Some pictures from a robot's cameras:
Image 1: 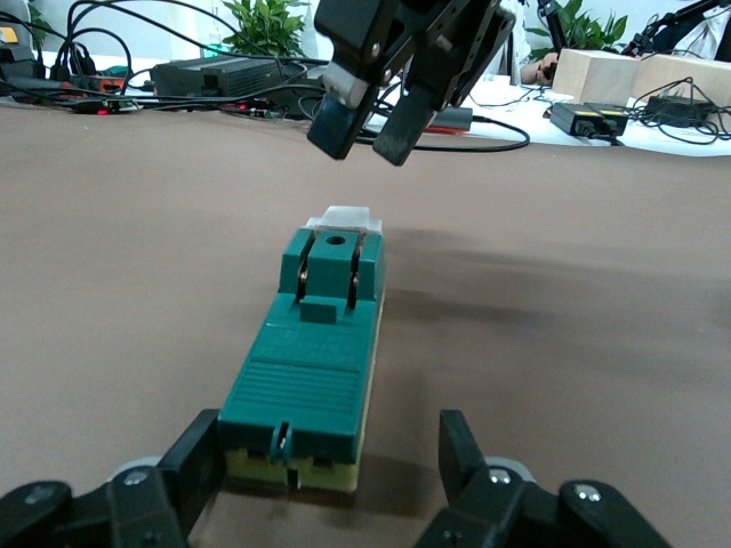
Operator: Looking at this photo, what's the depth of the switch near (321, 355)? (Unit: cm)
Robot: 16 cm
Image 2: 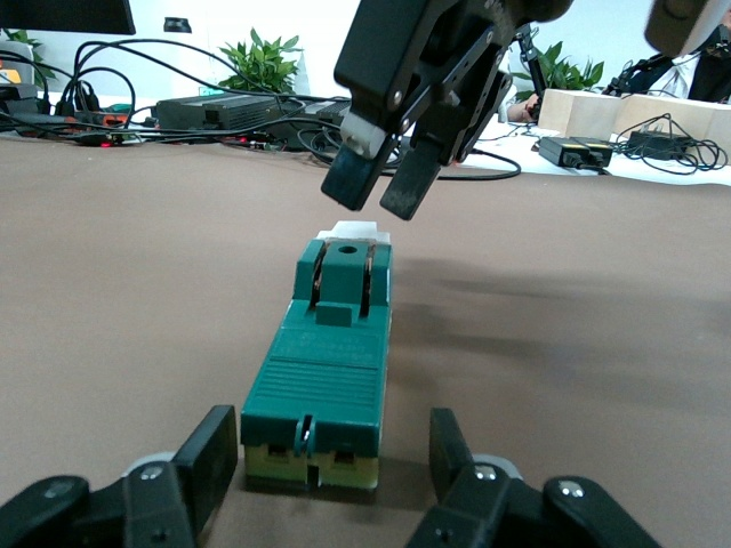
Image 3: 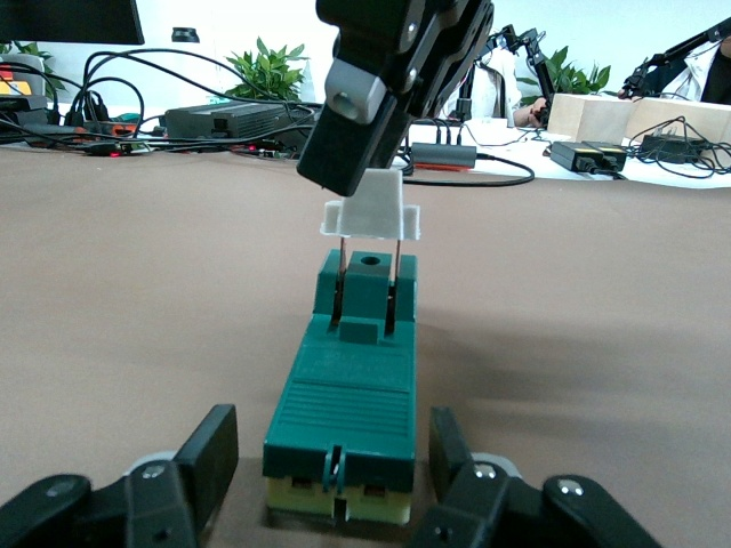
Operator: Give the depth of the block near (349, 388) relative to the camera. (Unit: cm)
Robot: 15 cm
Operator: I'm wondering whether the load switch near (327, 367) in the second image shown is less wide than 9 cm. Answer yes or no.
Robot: yes
